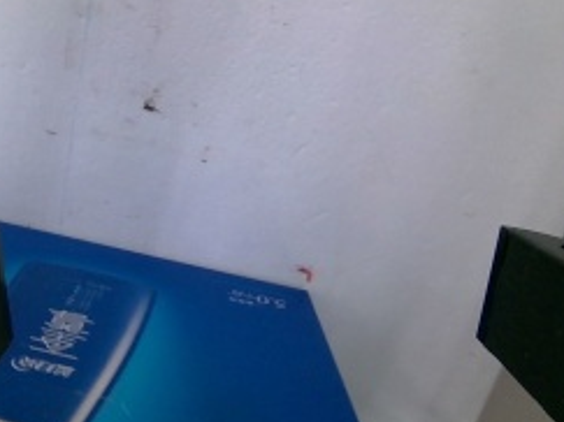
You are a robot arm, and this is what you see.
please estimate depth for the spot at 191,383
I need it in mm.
Roughly 190 millimeters.
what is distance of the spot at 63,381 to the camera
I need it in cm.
Roughly 16.7 centimeters.
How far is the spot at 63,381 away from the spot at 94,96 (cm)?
Roughly 16.1 centimeters.
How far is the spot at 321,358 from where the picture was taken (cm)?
Roughly 23.9 centimeters.
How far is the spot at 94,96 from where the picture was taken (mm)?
Roughly 267 millimeters.
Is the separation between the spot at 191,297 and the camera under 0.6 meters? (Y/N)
Y.
